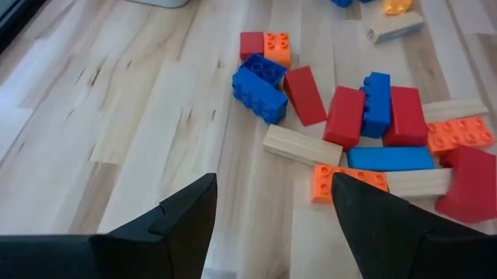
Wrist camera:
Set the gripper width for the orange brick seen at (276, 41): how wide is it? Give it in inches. 1.2 in.
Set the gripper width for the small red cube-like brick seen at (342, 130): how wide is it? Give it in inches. 1.2 in.
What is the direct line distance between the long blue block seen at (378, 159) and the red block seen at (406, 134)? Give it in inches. 1.4 in.
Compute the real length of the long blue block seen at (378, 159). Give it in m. 0.078 m.
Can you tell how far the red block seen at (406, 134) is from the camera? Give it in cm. 23.5 cm.
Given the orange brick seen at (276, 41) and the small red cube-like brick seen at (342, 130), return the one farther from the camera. The orange brick.
